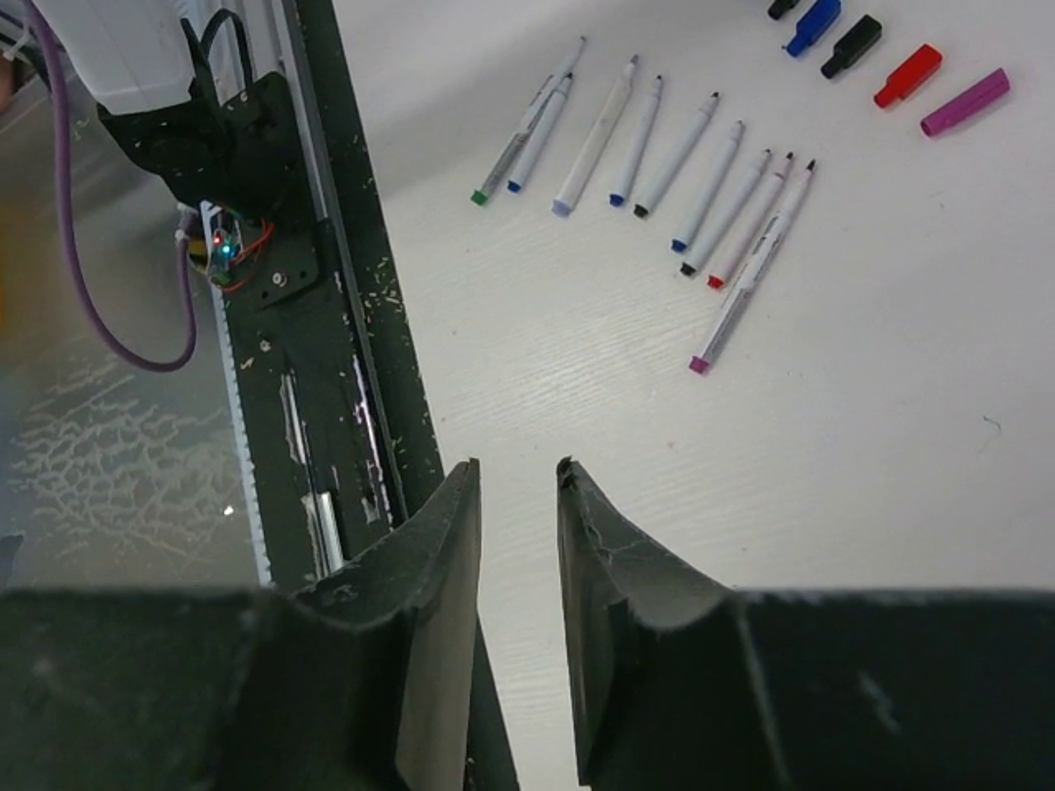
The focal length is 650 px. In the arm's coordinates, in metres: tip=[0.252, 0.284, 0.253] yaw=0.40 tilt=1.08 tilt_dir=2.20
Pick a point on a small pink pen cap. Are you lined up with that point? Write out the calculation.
Small pink pen cap: at (994, 86)
Spot straight below the gripper: (684, 482)
Error right in the image: about 0.165 m
Error up in the image: about 0.198 m
Image right, in the arm's axes = (cos(yaw), sin(yaw)) = (cos(0.40), sin(0.40)) = (0.921, 0.389)
Image up, in the arm's axes = (-sin(yaw), cos(yaw)) = (-0.389, 0.921)
Move = error right * image right + error up * image up = 0.165 * (0.921, 0.389) + 0.198 * (-0.389, 0.921) = (0.075, 0.247) m
New position = tip + move = (0.252, 0.284) + (0.075, 0.247) = (0.327, 0.531) m
Length of the move = sqrt(0.075^2 + 0.247^2) = 0.258 m
Lined up (within 0.02 m)? 0.258 >= 0.02, so no
